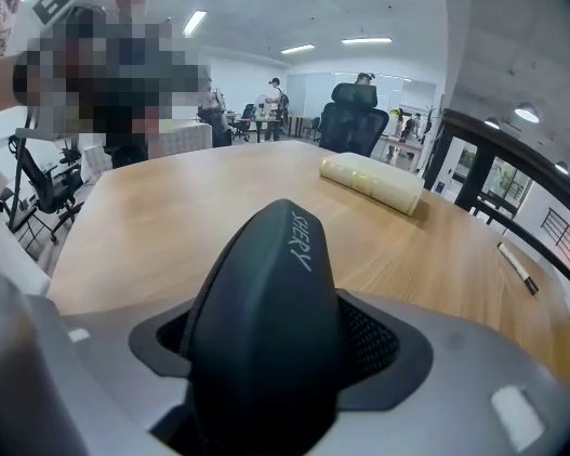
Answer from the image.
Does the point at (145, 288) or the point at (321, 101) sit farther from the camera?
Between the point at (145, 288) and the point at (321, 101), the object deeper in the scene is the point at (321, 101).
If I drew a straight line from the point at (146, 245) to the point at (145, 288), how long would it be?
The straight-line distance between the point at (146, 245) and the point at (145, 288) is 6 cm.
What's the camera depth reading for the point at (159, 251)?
The distance from the camera to the point at (159, 251) is 16 cm.
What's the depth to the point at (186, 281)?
From where the picture was taken, the point at (186, 281) is about 14 cm away.
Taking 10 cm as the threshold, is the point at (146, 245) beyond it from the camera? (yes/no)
Yes.
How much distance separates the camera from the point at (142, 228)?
The point at (142, 228) lies at roughly 18 cm from the camera.
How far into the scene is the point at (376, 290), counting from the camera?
The estimated depth of the point at (376, 290) from the camera is 15 cm.
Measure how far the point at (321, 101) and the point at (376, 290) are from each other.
The point at (321, 101) and the point at (376, 290) sit about 532 cm from each other.
